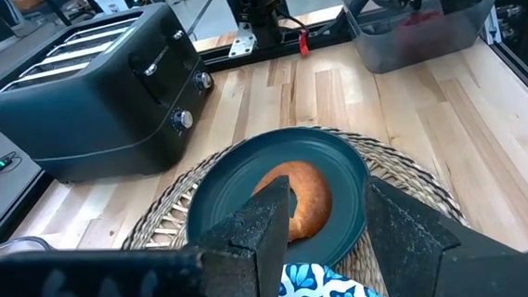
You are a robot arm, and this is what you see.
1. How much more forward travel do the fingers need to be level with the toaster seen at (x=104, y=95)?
Approximately 0.252m
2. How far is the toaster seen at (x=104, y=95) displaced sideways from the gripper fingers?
0.243m to the left
